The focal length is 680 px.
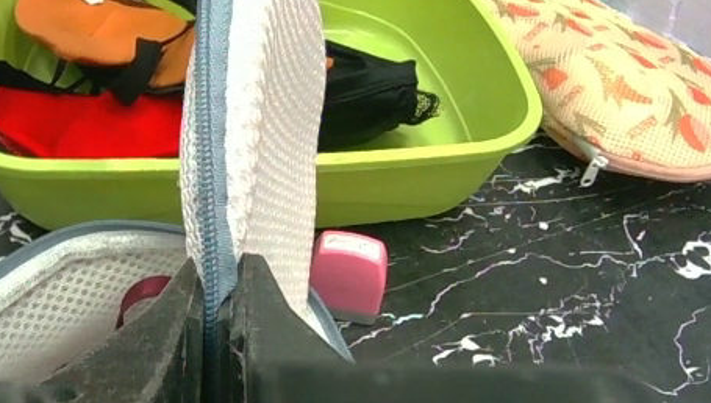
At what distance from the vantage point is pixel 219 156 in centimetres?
12.5

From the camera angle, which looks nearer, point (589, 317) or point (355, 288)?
point (355, 288)

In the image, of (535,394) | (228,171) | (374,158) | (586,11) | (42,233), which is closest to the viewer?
(535,394)

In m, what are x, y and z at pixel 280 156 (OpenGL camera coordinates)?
(-0.017, 0.010, -0.151)

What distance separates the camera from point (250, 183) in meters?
0.13

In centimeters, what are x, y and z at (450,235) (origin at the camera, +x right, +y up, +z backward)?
(5.9, -2.1, -44.8)

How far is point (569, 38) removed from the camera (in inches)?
20.53

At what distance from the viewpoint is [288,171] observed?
0.16 m

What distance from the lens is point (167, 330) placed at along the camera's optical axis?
9.3cm

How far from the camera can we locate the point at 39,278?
229 mm

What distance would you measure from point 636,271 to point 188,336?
1.327ft

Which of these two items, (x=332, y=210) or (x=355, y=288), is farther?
(x=332, y=210)

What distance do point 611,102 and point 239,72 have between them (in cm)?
39.2

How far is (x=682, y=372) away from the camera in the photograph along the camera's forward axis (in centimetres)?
40.0

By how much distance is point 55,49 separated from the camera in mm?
417

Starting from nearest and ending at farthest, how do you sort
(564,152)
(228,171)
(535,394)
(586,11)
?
1. (535,394)
2. (228,171)
3. (564,152)
4. (586,11)

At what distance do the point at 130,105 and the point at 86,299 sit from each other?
229 millimetres

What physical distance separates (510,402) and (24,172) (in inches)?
13.24

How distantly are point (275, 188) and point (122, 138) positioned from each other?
0.30 m

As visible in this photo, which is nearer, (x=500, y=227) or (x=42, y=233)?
(x=42, y=233)

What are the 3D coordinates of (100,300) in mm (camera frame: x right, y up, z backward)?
(-96, -37, -245)

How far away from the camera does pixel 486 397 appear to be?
0.115 feet

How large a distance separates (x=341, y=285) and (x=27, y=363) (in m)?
0.17
